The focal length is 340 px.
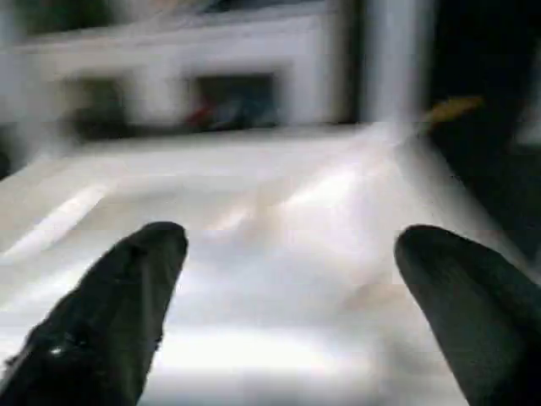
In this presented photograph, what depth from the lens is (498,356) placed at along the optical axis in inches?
2.52

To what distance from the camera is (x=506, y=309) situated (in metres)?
0.062

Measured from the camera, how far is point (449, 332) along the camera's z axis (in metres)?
0.078

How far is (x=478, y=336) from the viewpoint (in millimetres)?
69

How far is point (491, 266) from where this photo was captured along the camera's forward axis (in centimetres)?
7.1

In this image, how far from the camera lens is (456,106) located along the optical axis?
1.727 feet

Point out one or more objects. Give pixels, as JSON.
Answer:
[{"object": "underside", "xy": [279, 220]}]

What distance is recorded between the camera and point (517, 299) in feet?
0.206

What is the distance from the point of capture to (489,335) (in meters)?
0.065
